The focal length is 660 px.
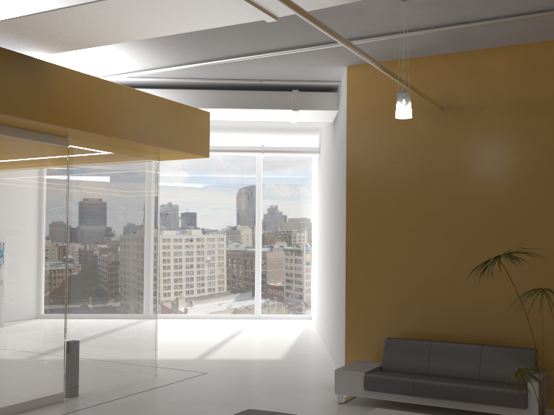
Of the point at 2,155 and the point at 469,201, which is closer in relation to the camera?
the point at 2,155

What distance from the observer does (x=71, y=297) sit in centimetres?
832

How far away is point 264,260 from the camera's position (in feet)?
56.5

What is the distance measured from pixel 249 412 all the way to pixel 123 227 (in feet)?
13.1

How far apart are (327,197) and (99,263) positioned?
5040mm

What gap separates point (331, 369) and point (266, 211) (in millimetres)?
7563

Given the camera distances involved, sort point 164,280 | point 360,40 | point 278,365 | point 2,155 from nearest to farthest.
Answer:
point 2,155 → point 360,40 → point 278,365 → point 164,280

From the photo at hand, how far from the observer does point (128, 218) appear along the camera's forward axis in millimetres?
9254

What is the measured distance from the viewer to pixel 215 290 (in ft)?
56.4

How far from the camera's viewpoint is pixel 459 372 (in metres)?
7.80

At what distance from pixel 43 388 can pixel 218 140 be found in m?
9.22

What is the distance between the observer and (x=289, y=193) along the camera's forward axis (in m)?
17.3

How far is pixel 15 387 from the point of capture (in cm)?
757

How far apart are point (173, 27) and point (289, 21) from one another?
1.66 metres

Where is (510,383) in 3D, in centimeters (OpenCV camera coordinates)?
(272, 206, 749)

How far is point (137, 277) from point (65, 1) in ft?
14.7

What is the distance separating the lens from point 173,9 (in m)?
5.85

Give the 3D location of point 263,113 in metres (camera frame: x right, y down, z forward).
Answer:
(-0.22, -1.54, 10.78)

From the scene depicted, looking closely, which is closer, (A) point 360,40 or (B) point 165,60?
(A) point 360,40

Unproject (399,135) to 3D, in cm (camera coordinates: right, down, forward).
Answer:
(167, -98, 888)

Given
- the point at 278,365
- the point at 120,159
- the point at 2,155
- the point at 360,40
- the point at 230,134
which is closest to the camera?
the point at 2,155

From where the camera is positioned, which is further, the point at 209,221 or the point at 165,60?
the point at 209,221

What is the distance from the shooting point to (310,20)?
529 cm
